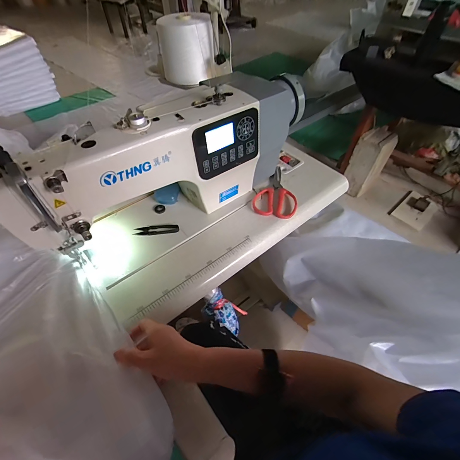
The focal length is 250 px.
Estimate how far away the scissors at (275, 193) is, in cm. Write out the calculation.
Opposite edges: (281, 170), (252, 209)
Actual span across the view: about 12.3 cm
Span in pixels = sqrt((281 - 252)^2 + (209 - 170)^2) = 49 px
Distance from the camera = focal length * actual span / span in pixels = 250 * 12.3 / 49 = 62.8 cm
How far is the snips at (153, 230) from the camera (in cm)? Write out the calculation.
Opposite edges: (135, 231), (179, 228)
Actual span across the view: about 9.9 cm
Span in pixels = sqrt((179 - 135)^2 + (231 - 228)^2) = 44 px
Distance from the camera = focal length * actual span / span in pixels = 250 * 9.9 / 44 = 56.2 cm
